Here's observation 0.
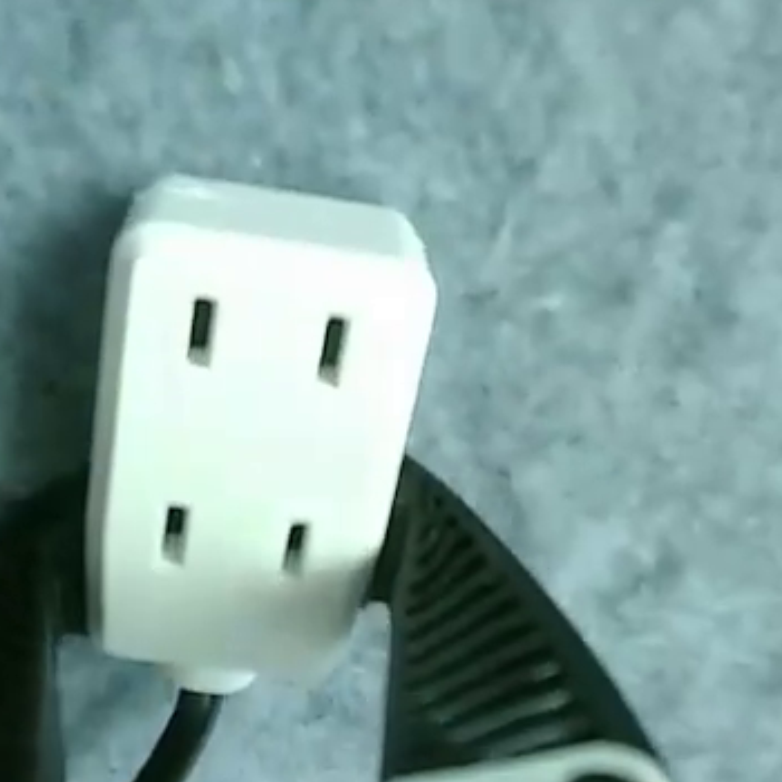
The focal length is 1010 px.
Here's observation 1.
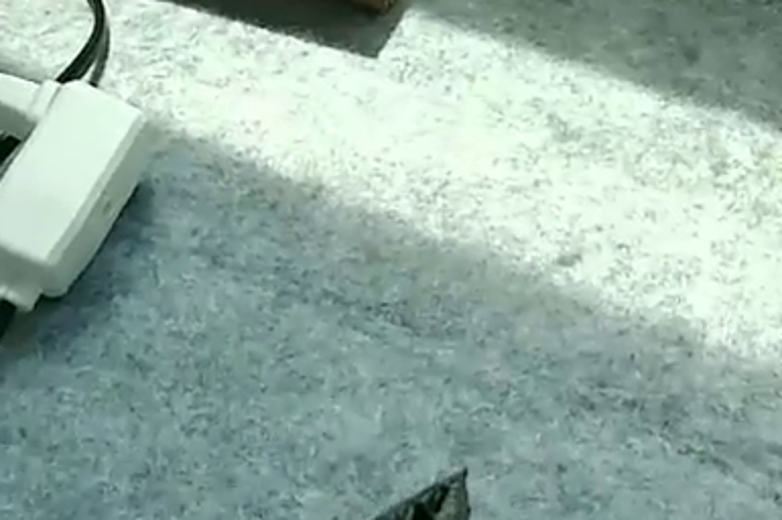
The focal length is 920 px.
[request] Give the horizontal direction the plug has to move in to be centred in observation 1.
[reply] right
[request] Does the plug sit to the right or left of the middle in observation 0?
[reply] left
